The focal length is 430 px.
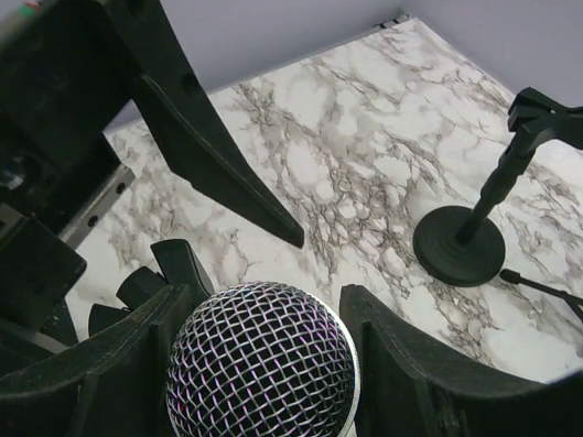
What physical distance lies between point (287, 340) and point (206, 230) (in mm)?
467

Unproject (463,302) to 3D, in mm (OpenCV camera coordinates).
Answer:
(199, 97, 500)

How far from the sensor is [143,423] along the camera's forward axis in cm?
9.3

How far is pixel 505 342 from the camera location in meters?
0.473

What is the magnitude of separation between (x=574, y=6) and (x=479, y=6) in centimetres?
15.2

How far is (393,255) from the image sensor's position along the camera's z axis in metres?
0.533

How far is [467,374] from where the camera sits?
0.070 meters

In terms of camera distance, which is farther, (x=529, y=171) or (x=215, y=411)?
(x=529, y=171)

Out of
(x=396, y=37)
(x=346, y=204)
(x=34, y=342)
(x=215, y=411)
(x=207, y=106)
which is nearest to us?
(x=215, y=411)

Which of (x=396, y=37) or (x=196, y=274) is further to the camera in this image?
(x=396, y=37)

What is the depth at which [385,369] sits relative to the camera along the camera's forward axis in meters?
0.086

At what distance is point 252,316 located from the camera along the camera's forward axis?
0.343 ft

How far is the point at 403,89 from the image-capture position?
695 mm

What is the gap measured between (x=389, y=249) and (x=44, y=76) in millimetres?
457

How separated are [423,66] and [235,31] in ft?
1.023

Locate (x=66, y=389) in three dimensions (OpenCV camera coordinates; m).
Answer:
(-0.033, 0.025, 0.062)

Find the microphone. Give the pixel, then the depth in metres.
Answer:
(260,384), 0.093 metres

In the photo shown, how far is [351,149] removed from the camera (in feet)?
2.060
